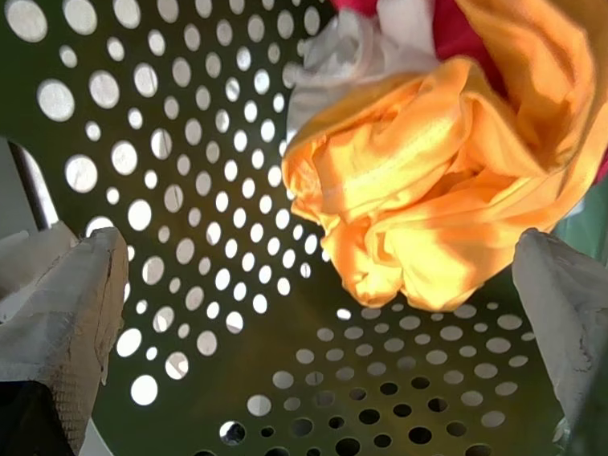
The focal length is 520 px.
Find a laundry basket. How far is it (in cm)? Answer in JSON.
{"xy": [314, 420], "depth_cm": 36.2}
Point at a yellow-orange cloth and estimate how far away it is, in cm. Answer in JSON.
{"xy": [435, 165], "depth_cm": 27.4}
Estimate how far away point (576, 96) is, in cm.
23.5
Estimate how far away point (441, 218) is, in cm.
30.3
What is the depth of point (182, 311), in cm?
37.6
